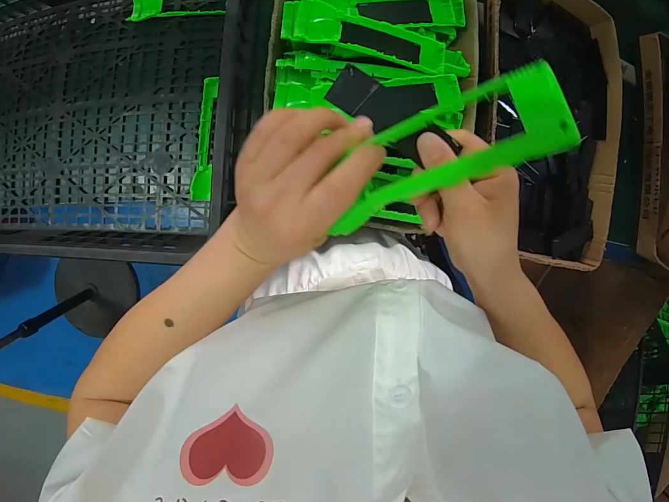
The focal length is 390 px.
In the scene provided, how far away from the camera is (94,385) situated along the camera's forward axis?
0.257 metres

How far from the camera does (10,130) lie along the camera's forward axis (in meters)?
0.456

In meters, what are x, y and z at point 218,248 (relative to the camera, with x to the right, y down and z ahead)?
(-0.083, -0.003, 0.276)

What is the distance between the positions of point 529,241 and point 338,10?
37.7 centimetres

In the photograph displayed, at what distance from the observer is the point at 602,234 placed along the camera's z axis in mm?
486

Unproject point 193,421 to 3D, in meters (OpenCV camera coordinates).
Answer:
(-0.077, 0.094, 0.193)

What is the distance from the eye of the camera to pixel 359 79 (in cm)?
23.6

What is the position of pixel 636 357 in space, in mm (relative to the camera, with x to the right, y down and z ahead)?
(609, 180, 583)

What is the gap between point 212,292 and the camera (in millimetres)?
270

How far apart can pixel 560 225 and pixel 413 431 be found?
0.433 m

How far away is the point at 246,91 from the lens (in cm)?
47.9

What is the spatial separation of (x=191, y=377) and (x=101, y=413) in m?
0.099

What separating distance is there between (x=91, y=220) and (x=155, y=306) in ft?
1.008

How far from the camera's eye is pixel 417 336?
0.221m

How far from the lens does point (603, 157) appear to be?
0.486 metres

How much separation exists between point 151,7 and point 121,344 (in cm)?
47.0

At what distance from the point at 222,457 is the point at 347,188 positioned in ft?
0.496

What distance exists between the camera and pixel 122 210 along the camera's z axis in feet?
1.609
